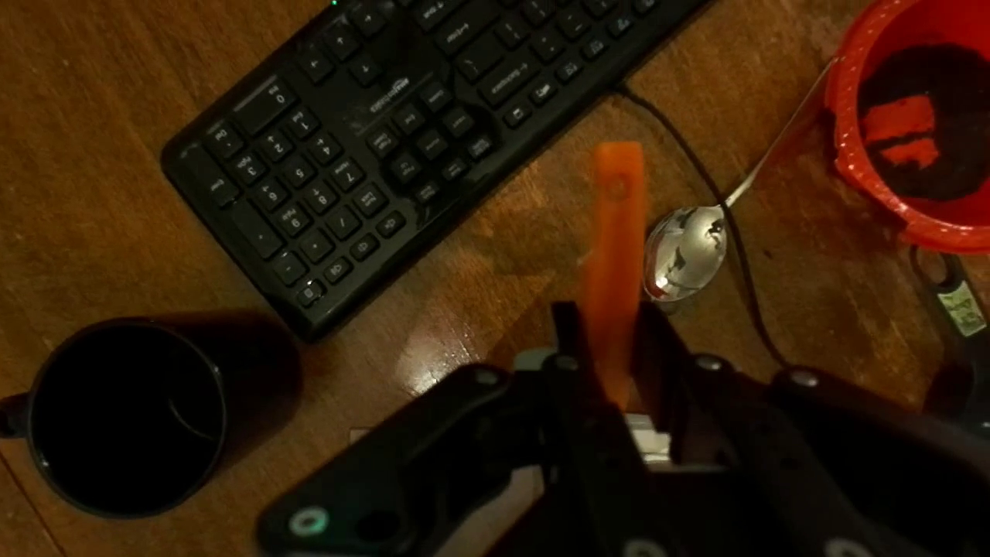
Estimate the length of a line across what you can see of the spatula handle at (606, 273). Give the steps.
Actual size ≈ 1.6 cm
Endpoints: (582, 271), (642, 278)
Apparent size = sqrt((642 - 582)^2 + (278 - 271)^2) = 60 px
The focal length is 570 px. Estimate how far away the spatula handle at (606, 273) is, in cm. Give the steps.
Distance from the camera = focal length * actual size / apparent size = 570 * 1.6 / 60 = 15.2 cm
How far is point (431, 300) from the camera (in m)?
0.33
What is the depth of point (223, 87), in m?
0.33
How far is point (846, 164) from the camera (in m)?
0.29
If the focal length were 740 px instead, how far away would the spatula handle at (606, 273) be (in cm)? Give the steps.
Distance from the camera = focal length * actual size / apparent size = 740 * 1.6 / 60 = 19.7 cm
